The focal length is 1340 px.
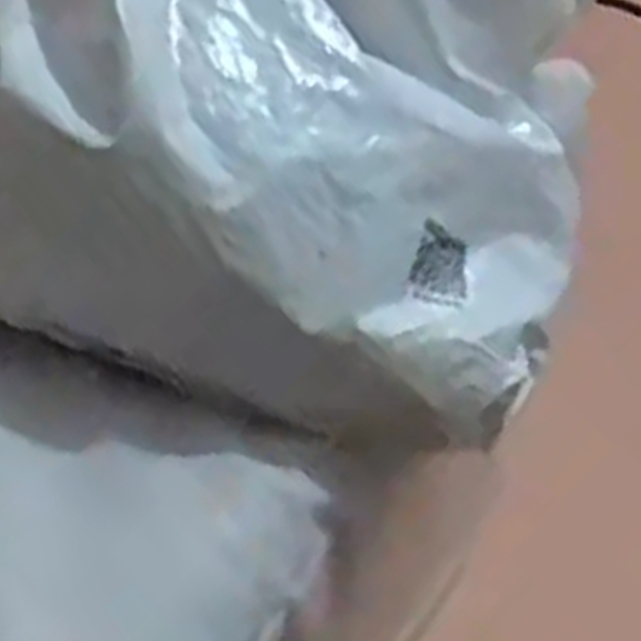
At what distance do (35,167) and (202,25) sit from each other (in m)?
0.086

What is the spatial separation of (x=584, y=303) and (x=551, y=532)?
21.9 centimetres

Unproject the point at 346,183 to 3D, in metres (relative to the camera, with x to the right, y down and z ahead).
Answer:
(0.010, -0.052, 0.505)

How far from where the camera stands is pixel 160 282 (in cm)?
49.8

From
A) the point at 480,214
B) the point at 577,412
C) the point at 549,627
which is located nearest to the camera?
the point at 480,214

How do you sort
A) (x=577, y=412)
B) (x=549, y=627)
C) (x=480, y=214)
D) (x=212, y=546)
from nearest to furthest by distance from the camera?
(x=212, y=546) → (x=480, y=214) → (x=577, y=412) → (x=549, y=627)

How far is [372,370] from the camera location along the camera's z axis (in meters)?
0.501

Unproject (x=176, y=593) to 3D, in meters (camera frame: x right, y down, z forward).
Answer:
(-0.050, 0.093, 0.461)

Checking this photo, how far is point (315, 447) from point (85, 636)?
121 mm

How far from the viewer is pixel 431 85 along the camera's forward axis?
0.548 m

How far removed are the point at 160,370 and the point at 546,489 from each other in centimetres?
57.2

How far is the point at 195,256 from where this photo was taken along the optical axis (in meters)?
0.488

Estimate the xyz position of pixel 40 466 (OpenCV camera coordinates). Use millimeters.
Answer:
(-103, 54, 491)

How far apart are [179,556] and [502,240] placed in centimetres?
18.4

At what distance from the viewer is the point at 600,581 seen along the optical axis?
3.438ft

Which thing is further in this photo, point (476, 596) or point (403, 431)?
point (476, 596)

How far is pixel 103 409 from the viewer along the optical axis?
0.512 meters

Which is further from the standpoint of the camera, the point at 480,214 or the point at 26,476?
the point at 480,214

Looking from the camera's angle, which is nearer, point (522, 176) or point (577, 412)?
point (522, 176)

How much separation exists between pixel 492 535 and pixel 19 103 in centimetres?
67.0

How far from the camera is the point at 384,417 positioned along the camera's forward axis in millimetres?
510

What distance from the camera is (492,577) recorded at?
1086 mm

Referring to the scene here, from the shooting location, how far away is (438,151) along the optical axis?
20.65 inches
